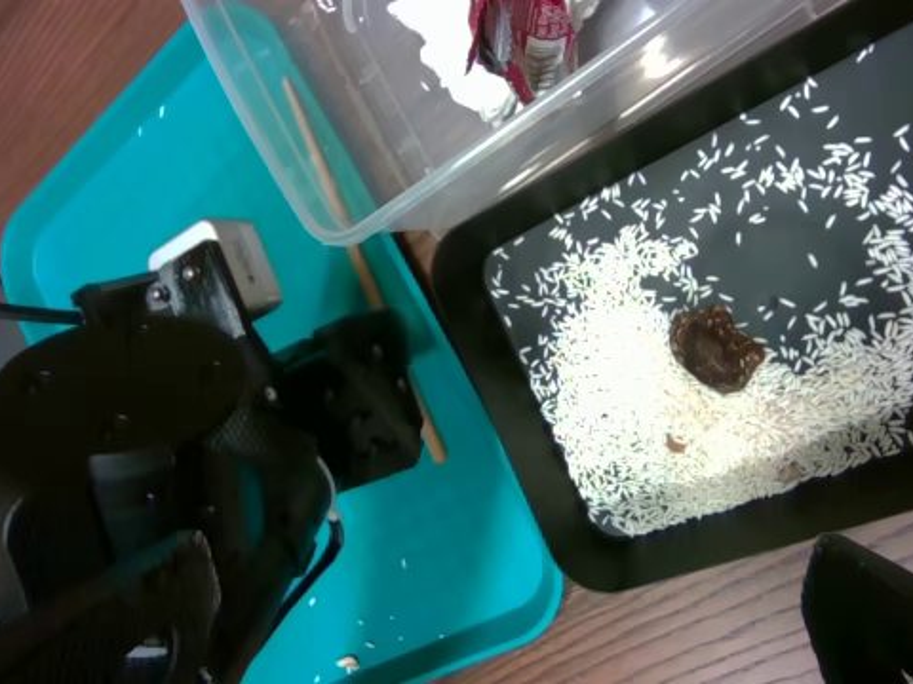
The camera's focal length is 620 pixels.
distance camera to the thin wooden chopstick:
358 millimetres.
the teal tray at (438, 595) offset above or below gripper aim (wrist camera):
Down 217 millimetres.
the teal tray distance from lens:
363 millimetres.
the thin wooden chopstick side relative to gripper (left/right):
Left.
